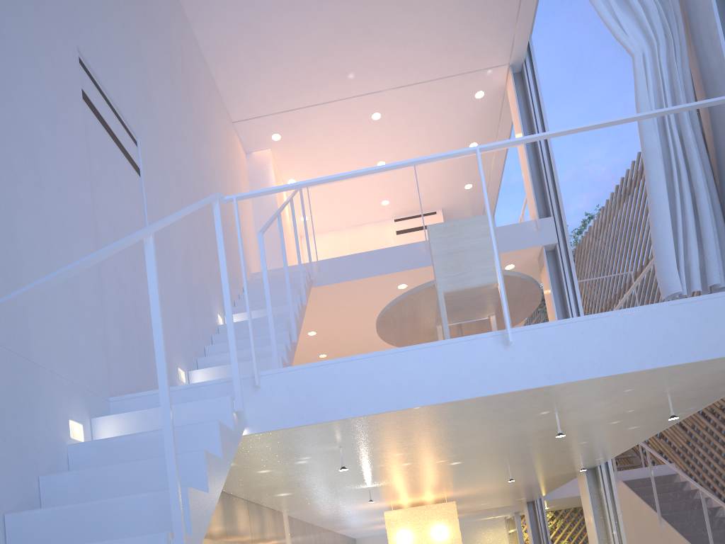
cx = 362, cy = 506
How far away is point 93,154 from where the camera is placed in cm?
172

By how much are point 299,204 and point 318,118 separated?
86cm

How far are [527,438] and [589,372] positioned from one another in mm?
681

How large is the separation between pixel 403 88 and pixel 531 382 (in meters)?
3.11

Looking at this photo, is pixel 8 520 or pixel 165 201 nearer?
pixel 8 520

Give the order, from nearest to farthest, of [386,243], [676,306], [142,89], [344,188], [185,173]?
[676,306] < [142,89] < [185,173] < [344,188] < [386,243]

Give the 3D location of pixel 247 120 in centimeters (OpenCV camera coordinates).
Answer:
(-73, -244, 368)

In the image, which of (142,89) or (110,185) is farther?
(142,89)

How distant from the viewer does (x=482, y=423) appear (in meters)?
1.80

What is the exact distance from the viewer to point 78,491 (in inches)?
48.0

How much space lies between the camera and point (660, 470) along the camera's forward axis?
5.17m

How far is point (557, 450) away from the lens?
2531mm

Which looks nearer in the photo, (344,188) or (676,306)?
(676,306)

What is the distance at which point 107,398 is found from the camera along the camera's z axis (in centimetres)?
158

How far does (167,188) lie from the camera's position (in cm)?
230

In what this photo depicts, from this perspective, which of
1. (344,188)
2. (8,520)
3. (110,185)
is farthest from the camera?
(344,188)

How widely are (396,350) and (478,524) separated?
5.69m

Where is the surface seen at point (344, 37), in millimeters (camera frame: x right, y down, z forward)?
(-99, -2578, 3203)

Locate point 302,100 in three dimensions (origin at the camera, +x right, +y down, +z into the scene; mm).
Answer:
(-368, -2497, 3583)

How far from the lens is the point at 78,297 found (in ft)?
4.95

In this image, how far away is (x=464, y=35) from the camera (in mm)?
3292

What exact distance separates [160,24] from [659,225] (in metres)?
2.34

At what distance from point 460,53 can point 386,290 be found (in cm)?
138
